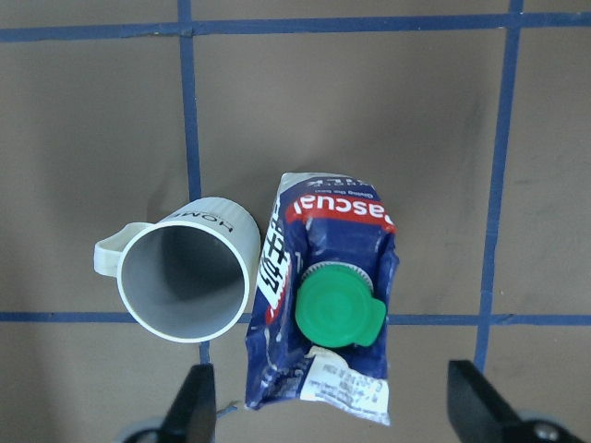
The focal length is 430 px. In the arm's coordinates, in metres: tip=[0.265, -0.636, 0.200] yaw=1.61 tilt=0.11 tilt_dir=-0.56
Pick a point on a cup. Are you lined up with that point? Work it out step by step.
Cup: pixel (185, 281)
Where the gripper would land: (329, 366)
Gap right in the picture ≈ -0.115 m
Gap up in the picture ≈ -0.023 m (measured parallel to the ground, though from here the point appears above the landing spot)
Picture right, in the arm's axes = (cos(yaw), sin(yaw)) = (cos(1.61), sin(1.61)) = (-0.039, 0.999)
Picture up, in the arm's axes = (-sin(yaw), cos(yaw)) = (-0.999, -0.039)
Move = gap right × picture right + gap up × picture up = -0.115 × (-0.039, 0.999) + (-0.023) × (-0.999, -0.039) = (0.027, -0.114) m
Goal = tip + move = (0.265, -0.636) + (0.027, -0.114) = (0.292, -0.750) m
Length of the move = √(0.027² + (-0.114)²) = 0.117 m
Lined up (within 0.02 m)? 0.117 ≥ 0.02, so no
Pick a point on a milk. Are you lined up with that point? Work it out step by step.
Milk: pixel (324, 305)
Where the gripper would land: (329, 366)
Gap right in the picture ≈ -0.002 m
Gap up in the picture ≈ 0.025 m
Picture right, in the arm's axes = (cos(yaw), sin(yaw)) = (cos(1.61), sin(1.61)) = (-0.039, 0.999)
Picture up, in the arm's axes = (-sin(yaw), cos(yaw)) = (-0.999, -0.039)
Move = gap right × picture right + gap up × picture up = -0.002 × (-0.039, 0.999) + 0.025 × (-0.999, -0.039) = (-0.025, -0.003) m
Goal = tip + move = (0.265, -0.636) + (-0.025, -0.003) = (0.240, -0.639) m
Length of the move = √((-0.025)² + (-0.003)²) = 0.025 m
Lined up (within 0.02 m)? 0.025 ≥ 0.02, so no
